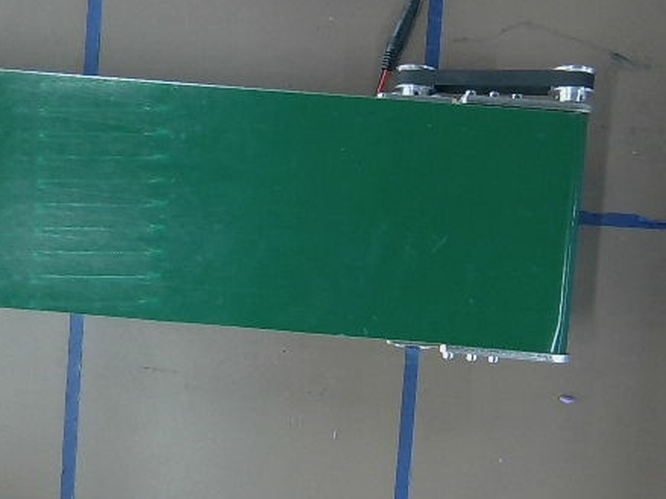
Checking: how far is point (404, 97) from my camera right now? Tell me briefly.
43.5cm or so.
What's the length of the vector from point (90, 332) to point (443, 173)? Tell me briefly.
~27.9cm
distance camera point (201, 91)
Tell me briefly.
43.3cm or so.
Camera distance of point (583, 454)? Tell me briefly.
About 50.9cm from the camera.
